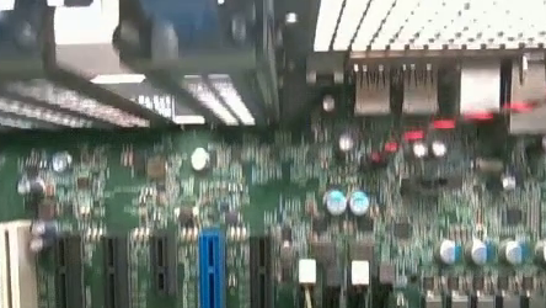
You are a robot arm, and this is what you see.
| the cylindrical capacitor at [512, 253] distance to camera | 192 mm |
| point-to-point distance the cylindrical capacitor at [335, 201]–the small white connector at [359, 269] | 29 mm |
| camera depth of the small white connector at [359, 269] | 184 mm |
